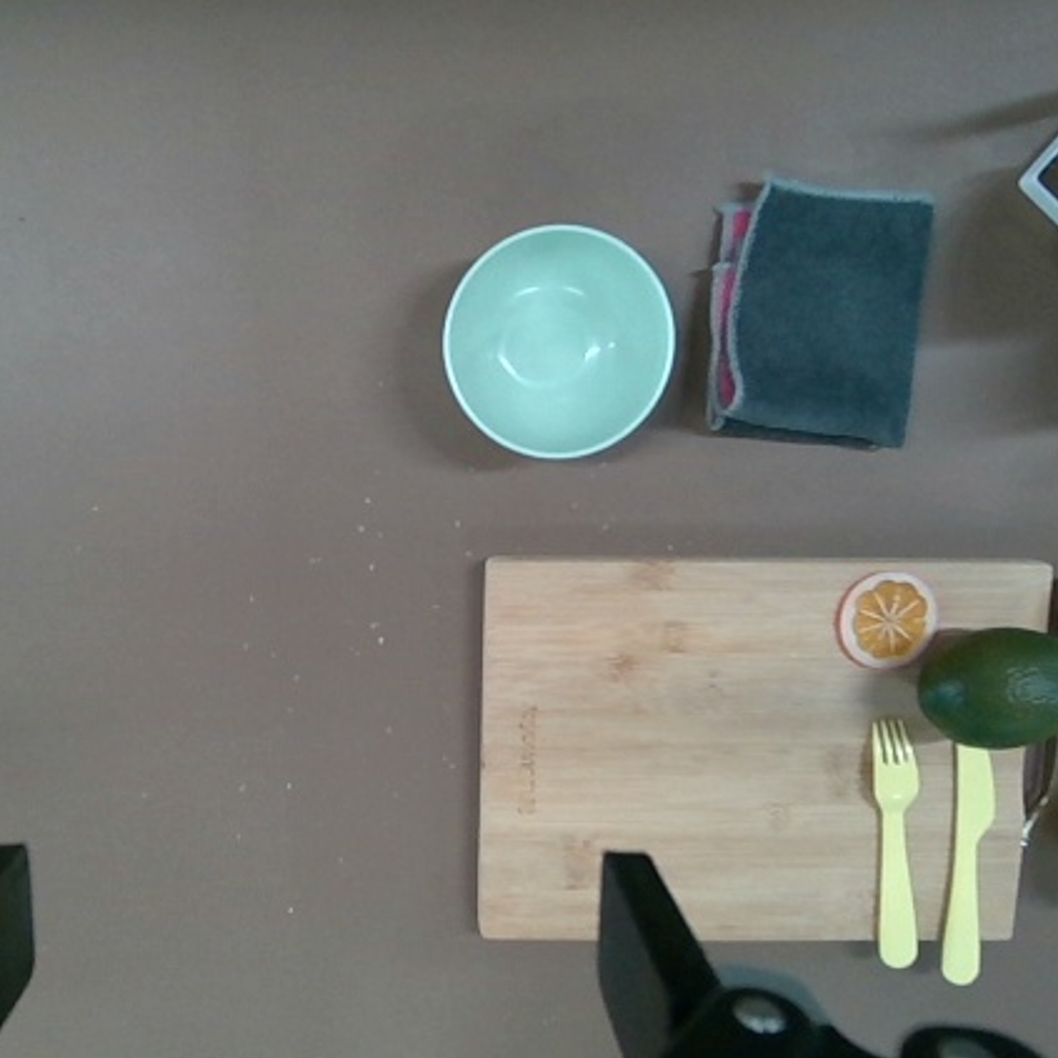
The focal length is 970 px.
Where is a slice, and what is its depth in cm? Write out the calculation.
Location: (891, 606)
Edge pixels: (839, 620), (936, 620)
Size in the image = 936 − 839 = 97 px
True size ≈ 5.7 cm
Distance from the camera = focal length × true size ÷ size in the image = 970 × 5.7 ÷ 97 = 57.0 cm
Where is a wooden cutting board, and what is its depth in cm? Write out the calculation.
Location: (679, 711)
Edge pixels: (764, 939), (766, 561)
Size in the image = √((766 − 764)² + (939 − 561)²) = 378 px
True size ≈ 23.7 cm
Distance from the camera = focal length × true size ÷ size in the image = 970 × 23.7 ÷ 378 = 60.8 cm
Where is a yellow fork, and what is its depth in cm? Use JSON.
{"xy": [896, 781], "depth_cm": 56.7}
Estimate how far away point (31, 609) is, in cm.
58.5
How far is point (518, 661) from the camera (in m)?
0.570
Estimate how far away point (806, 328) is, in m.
0.531
